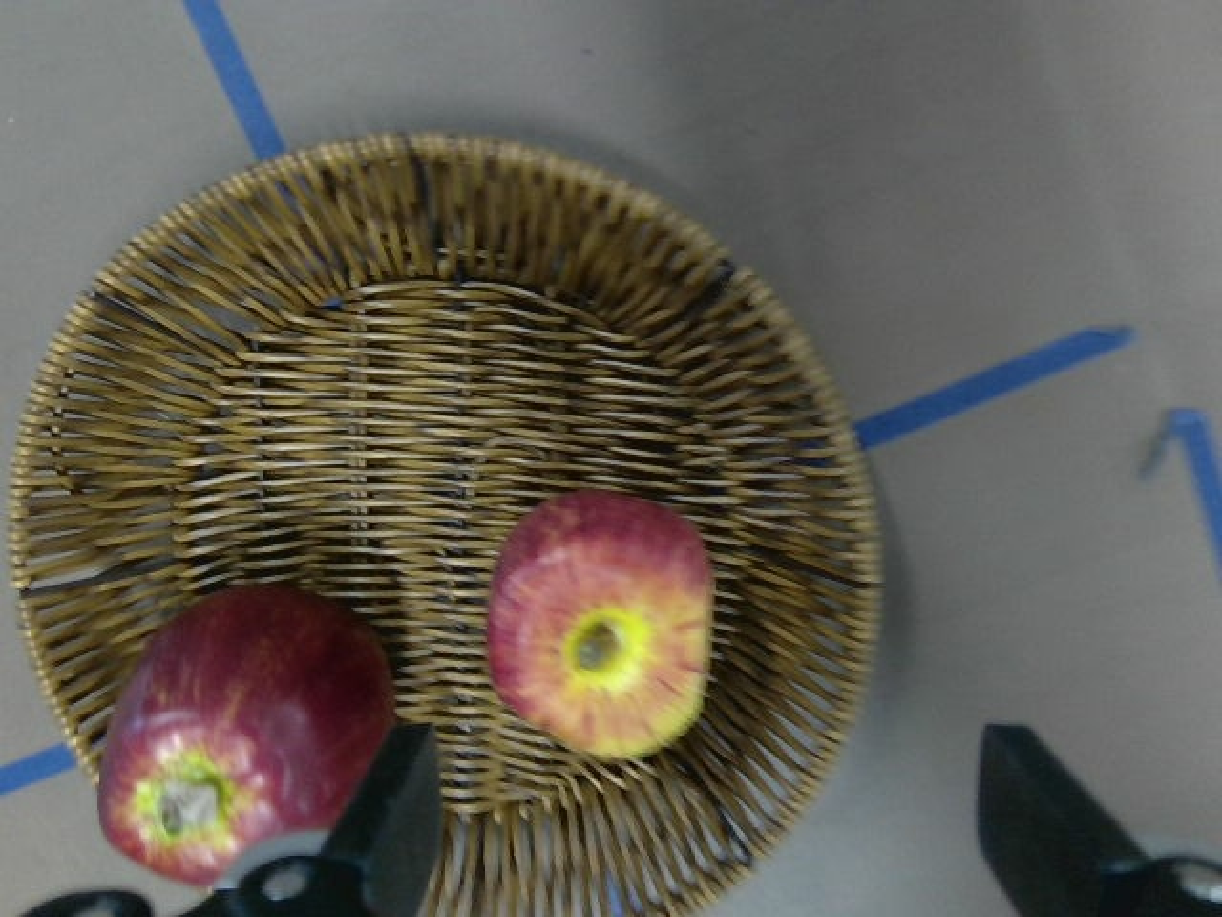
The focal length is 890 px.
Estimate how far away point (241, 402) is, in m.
0.278
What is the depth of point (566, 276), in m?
0.264
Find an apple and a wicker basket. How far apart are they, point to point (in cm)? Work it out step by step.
Apple: at (600, 600), depth ~ 22.4 cm
Wicker basket: at (384, 342), depth ~ 27.6 cm
Gap across the image ~ 9.9 cm
Depth gap = 27.6 - 22.4 = 5.2 cm
Distance = sqrt(gap across the image**2 + depth gap**2) = sqrt(9.9**2 + 5.2**2) = 11.2 cm
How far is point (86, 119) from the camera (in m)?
0.266
